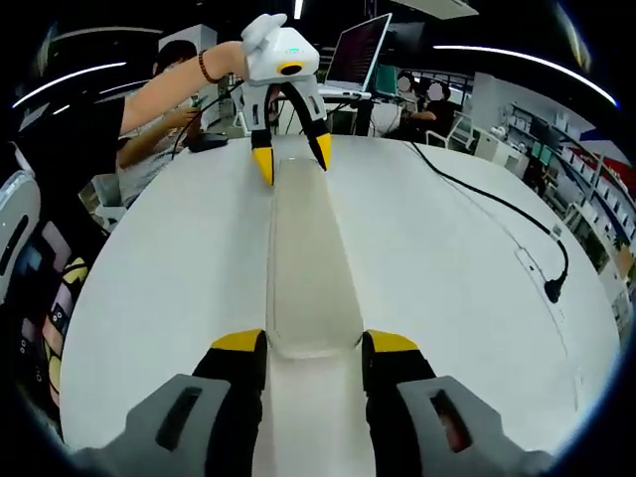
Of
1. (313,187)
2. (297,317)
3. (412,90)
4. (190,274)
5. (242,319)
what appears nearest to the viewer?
(297,317)

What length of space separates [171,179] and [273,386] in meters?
0.353

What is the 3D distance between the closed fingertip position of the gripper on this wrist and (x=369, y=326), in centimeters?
2.9

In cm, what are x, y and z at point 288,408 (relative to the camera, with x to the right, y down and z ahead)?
(-1.6, 10.0, 9.2)

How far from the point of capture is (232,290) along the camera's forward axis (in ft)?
0.499

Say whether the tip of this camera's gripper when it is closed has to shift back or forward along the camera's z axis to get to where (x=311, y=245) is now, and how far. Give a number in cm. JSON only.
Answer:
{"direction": "forward", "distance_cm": 2.5}

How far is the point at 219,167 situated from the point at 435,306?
364mm

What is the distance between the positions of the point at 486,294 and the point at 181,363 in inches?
10.64

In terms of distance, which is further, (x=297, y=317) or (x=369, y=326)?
(x=369, y=326)

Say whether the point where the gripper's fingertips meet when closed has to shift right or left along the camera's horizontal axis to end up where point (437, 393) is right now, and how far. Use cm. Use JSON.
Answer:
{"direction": "right", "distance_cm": 3.0}

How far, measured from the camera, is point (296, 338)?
4.01 inches

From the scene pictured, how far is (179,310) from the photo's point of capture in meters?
0.132

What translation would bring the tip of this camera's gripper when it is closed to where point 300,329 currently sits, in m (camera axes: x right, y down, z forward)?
(-0.020, -0.006, -0.022)

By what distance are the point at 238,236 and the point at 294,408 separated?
0.527ft

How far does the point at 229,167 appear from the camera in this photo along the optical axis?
0.319m

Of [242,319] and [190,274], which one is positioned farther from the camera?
[190,274]

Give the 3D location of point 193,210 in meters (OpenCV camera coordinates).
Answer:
(-0.153, -0.035, 0.226)

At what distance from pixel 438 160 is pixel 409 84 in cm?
212.2

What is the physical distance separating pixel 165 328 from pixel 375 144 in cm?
51.5

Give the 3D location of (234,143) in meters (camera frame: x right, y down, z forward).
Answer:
(-0.189, -0.217, 0.420)

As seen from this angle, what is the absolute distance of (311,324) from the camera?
109mm

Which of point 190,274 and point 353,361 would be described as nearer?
point 353,361

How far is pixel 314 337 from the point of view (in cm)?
10.2

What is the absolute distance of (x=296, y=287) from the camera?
126 millimetres

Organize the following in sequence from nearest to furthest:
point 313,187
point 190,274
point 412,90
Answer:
point 190,274
point 313,187
point 412,90

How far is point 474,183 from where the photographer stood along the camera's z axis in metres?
0.365

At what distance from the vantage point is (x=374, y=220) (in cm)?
22.8
